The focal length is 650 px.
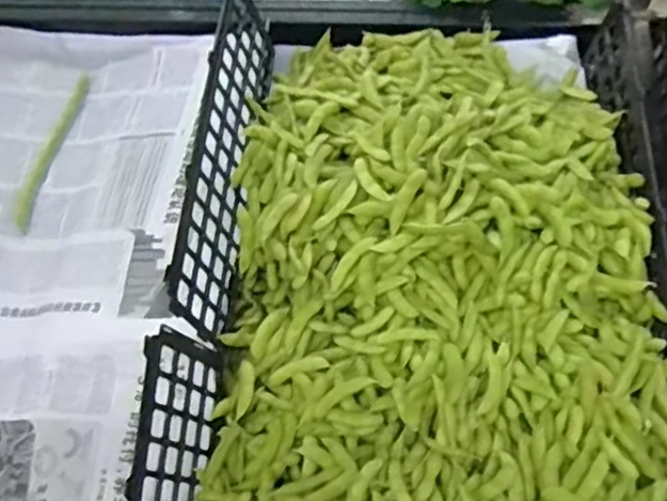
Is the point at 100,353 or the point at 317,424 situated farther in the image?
the point at 100,353

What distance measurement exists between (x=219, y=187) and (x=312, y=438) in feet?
0.787

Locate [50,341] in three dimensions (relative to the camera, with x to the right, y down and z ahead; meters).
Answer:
(-0.276, 0.088, 0.613)

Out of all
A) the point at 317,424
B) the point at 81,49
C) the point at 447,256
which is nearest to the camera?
the point at 317,424

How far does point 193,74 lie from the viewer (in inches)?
29.54

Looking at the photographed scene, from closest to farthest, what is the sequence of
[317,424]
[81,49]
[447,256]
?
[317,424], [447,256], [81,49]

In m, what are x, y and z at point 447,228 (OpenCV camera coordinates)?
(0.094, -0.016, 0.561)

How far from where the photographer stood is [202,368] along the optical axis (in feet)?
1.786

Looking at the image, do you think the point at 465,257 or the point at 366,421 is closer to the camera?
the point at 366,421

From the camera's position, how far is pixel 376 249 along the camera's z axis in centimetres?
58.2

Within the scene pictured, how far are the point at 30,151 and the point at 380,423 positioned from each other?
50.8 centimetres

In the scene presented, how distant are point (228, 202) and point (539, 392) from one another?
1.047ft

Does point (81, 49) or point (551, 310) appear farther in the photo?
point (81, 49)

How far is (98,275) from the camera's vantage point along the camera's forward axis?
639mm

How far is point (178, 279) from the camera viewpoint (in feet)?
1.663

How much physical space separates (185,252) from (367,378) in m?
0.182

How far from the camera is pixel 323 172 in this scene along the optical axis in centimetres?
62.9

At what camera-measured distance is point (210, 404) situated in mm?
544

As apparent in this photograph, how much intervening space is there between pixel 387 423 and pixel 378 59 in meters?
0.401

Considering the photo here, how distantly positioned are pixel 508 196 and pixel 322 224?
0.532ft

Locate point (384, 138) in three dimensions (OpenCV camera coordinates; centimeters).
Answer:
(4.4, -9.8, 61.4)

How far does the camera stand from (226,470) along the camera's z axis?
1.692 feet

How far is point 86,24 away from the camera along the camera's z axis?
80.5 cm
